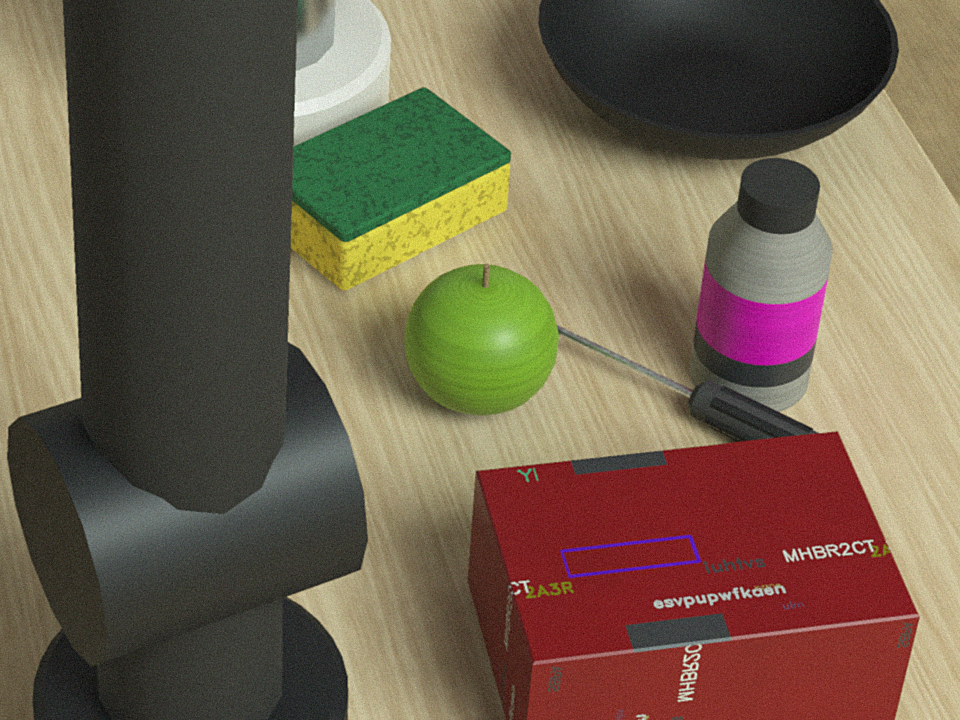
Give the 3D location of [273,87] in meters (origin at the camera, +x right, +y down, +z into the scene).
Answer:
(-0.054, -0.071, 0.694)

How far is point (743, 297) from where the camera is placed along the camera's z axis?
101.2 centimetres

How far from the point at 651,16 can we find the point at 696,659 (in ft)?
1.408

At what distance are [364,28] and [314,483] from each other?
1.338 ft

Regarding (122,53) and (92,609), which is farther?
(92,609)

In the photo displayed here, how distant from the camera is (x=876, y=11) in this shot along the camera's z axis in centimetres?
119.4

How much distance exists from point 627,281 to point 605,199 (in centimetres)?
5.4

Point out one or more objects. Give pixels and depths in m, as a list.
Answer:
- sponge [393,186]: 1.092 m
- bowl [722,68]: 1.214 m

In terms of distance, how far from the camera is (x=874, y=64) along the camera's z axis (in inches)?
46.46

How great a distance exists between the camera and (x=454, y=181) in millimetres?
1098

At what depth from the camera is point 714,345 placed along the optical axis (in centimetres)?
103.6

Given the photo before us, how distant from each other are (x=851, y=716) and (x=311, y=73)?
1.266 feet

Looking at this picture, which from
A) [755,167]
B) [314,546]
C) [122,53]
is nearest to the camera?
[122,53]

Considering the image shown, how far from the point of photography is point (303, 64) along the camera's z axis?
1.144 m

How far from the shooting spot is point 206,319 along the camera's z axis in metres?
0.736

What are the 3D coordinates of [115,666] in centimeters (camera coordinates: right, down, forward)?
(-11.6, 9.8, 85.0)

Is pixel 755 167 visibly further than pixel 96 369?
Yes

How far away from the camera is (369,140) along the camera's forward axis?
1.114 metres
